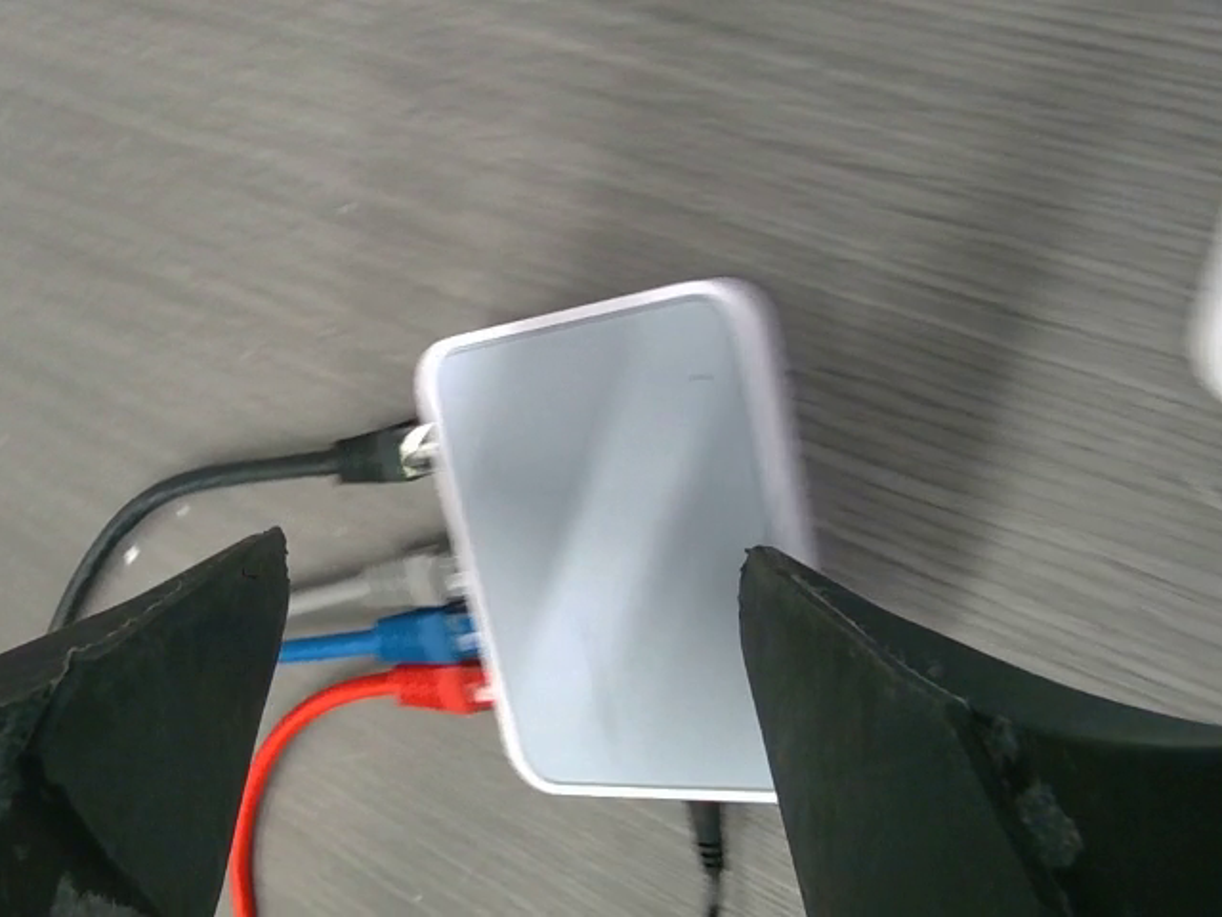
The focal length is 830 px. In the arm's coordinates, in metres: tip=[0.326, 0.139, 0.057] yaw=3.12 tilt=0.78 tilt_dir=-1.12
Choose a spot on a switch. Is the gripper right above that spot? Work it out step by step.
Switch: at (613, 535)
Spot straight below the gripper: (550, 523)
Gap right in the image ~ 0.013 m
Gap up in the image ~ -0.002 m
Image right, in the arm's axes = (cos(yaw), sin(yaw)) = (cos(3.12), sin(3.12)) = (-1.000, 0.022)
Image up, in the arm's axes = (-sin(yaw), cos(yaw)) = (-0.022, -1.000)
Move = gap right * image right + gap up * image up = 0.013 * (-1.000, 0.022) + (-0.002) * (-0.022, -1.000) = (-0.013, 0.002) m
Target = tip + move = (0.326, 0.139) + (-0.013, 0.002) = (0.313, 0.141) m
Distance to move = sqrt((-0.013)**2 + 0.002**2) = 0.013 m
Lined up (within 0.02 m)? 0.013 < 0.02, so yes
